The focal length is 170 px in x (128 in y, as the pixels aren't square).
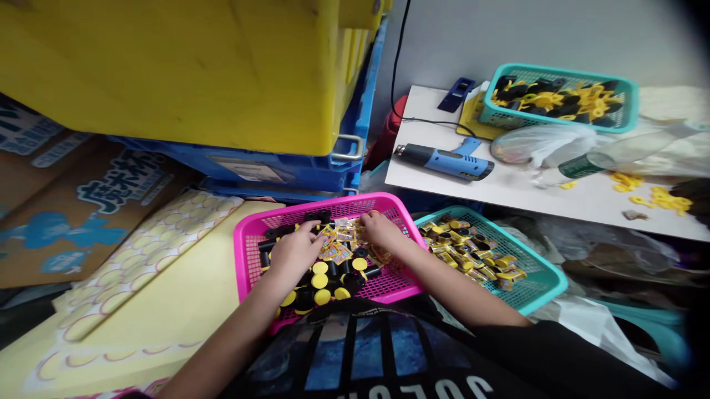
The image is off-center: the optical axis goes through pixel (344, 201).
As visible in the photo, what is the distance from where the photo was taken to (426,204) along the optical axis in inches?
25.59

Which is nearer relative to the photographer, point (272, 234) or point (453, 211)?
point (272, 234)

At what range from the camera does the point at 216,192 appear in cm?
48.0

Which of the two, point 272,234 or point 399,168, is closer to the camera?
point 272,234

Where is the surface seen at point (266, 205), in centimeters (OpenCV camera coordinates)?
(-21.2, 1.5, 47.3)

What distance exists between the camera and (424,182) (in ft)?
1.556

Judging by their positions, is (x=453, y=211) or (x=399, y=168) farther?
(x=453, y=211)

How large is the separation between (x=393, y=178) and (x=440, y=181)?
0.127 metres

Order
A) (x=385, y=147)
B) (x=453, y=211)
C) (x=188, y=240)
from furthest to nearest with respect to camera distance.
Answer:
(x=385, y=147) → (x=453, y=211) → (x=188, y=240)

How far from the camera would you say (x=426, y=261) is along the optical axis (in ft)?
0.963

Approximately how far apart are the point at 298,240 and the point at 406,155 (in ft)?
1.302

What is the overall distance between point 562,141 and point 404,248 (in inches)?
20.05

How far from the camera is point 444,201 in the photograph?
0.590 meters

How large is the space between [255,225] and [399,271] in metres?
0.344

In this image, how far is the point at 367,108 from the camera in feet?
0.911

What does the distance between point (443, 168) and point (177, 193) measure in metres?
0.818

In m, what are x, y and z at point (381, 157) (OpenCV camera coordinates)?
(0.164, -0.260, 0.773)

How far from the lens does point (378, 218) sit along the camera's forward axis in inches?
15.31

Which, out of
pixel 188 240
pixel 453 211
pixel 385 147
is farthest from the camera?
pixel 385 147

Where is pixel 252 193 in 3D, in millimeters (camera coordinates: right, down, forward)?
(-251, -29, 476)

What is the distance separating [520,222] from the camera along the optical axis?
60.7 centimetres

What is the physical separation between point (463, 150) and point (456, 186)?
6.02 inches

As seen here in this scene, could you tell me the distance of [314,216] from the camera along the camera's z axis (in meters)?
0.378
